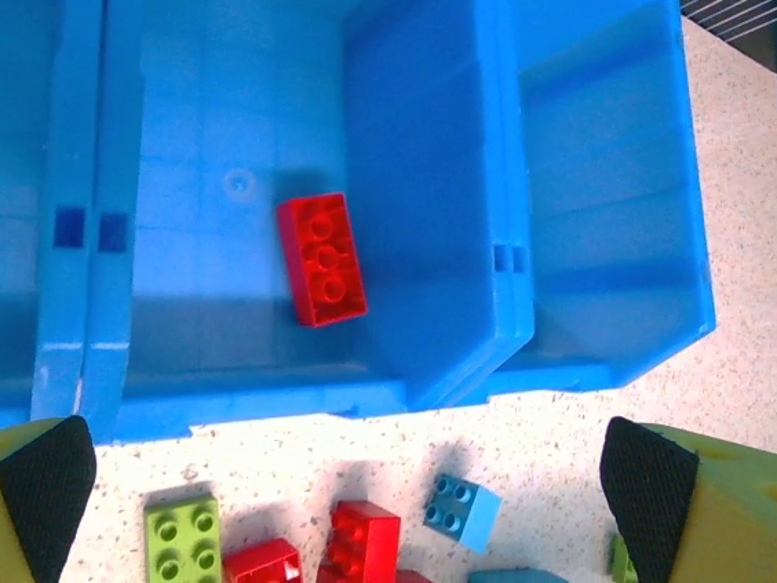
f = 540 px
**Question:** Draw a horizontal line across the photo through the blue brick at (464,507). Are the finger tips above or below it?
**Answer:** above

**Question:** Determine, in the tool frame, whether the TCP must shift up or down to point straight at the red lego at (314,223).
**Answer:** down

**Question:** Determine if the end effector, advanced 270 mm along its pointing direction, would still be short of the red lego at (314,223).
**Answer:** no

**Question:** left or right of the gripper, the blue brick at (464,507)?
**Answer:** right

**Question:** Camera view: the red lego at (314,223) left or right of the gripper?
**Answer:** left

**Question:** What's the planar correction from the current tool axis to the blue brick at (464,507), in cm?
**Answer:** 6.5 cm right, 18.6 cm down

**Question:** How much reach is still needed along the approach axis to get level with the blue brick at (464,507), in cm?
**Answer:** roughly 13.1 cm

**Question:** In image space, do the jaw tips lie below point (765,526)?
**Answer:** no

